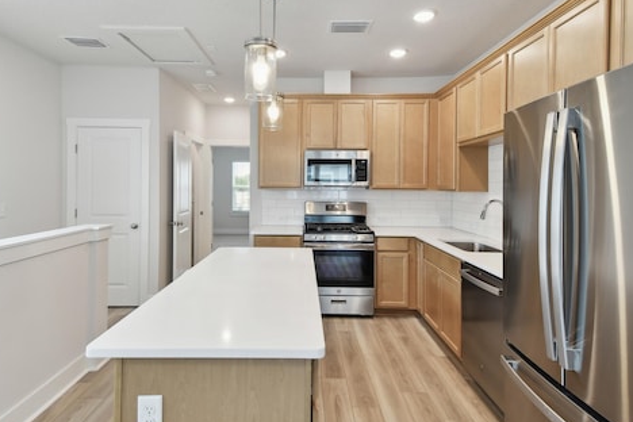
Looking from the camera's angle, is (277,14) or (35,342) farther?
(277,14)

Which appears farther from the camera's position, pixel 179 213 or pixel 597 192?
pixel 179 213

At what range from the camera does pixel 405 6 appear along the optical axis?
262cm

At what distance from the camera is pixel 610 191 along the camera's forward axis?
43.0 inches

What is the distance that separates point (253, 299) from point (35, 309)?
1644 millimetres

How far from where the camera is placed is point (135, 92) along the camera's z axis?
13.3 ft

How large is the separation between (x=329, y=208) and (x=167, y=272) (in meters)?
2.12

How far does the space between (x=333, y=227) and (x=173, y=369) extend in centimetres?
327

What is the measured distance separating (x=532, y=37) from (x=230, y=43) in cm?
243

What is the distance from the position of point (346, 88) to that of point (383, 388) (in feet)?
9.98

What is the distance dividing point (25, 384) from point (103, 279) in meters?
0.84

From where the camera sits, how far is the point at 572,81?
1.96 metres

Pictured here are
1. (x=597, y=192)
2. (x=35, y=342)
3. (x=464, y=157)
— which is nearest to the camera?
(x=597, y=192)

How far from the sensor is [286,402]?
1.14 m

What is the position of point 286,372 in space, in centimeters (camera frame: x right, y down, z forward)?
(-9, 48, 114)

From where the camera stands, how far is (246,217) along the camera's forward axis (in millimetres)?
9592

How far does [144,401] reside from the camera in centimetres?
110

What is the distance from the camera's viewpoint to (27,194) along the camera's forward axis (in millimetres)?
3542

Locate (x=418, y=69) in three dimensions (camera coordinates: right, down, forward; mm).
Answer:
(1157, -1624, 4174)

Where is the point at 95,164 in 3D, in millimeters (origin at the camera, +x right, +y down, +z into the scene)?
(-2511, -537, 4086)

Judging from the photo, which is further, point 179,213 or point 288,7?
point 179,213

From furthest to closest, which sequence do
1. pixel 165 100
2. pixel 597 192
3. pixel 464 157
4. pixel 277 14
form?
pixel 165 100, pixel 464 157, pixel 277 14, pixel 597 192

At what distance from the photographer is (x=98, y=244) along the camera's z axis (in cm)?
279
